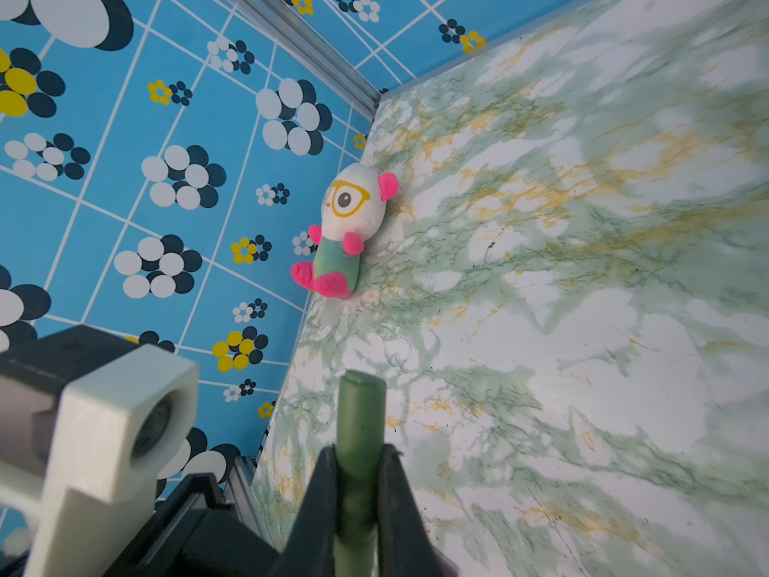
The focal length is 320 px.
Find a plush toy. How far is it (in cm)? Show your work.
Pixel: (362, 189)
Opposite edges: (316, 292), (373, 169)
Span in pixels = √((373 - 316)² + (292 - 169)²) = 136 px
True span ≈ 18.3 cm
Depth = focal length × true span / span in pixels = 320 × 18.3 / 136 = 43.1 cm
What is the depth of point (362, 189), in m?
0.445
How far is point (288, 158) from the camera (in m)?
0.605
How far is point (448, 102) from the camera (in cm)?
45.2
